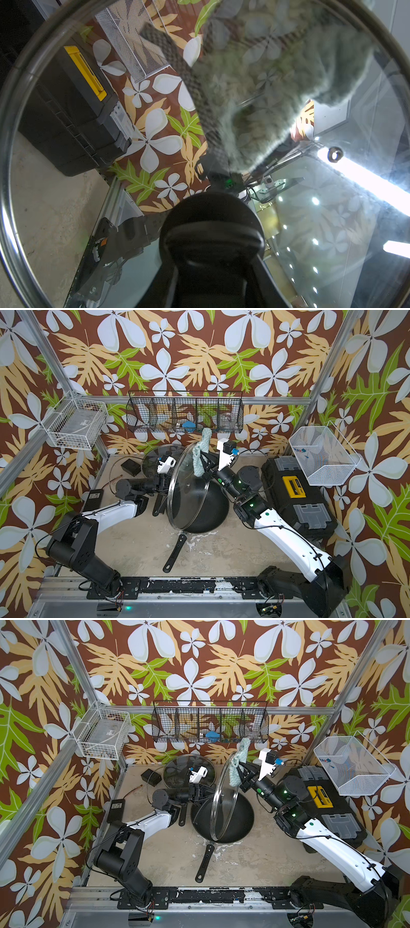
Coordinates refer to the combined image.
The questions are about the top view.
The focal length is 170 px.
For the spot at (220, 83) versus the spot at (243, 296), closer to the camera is the spot at (243, 296).
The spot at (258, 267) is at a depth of 3.0 inches.
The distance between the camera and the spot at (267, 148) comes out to 4.3 inches.
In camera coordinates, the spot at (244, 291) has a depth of 3.1 inches.
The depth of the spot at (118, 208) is 26.1 inches.
